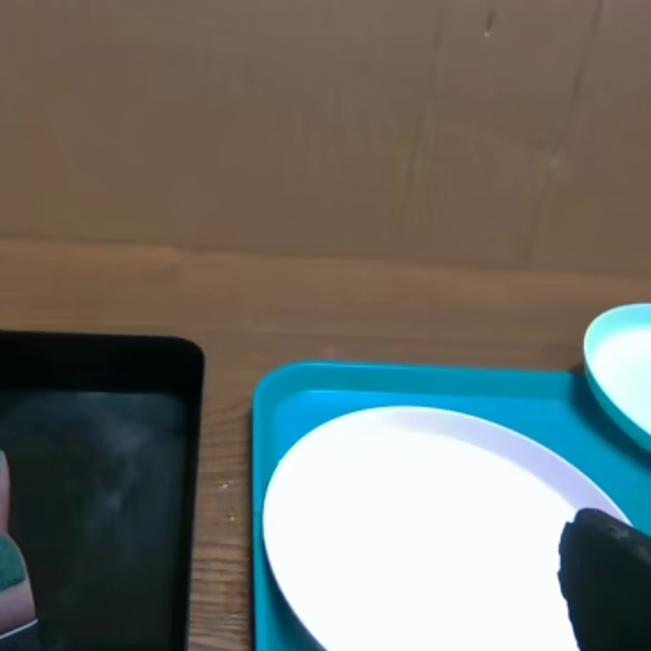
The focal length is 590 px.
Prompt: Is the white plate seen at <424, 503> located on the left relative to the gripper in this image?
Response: no

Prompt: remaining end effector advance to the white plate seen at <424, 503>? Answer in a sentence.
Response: In the gripper's forward direction, the gap from the tips to the white plate seen at <424, 503> measures 17.4 cm.

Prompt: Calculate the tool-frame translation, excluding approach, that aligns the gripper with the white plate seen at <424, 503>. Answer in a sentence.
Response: The alignment correction needed for the white plate seen at <424, 503> in the end effector's frame is 7.9 cm to the right and 15.5 cm down.

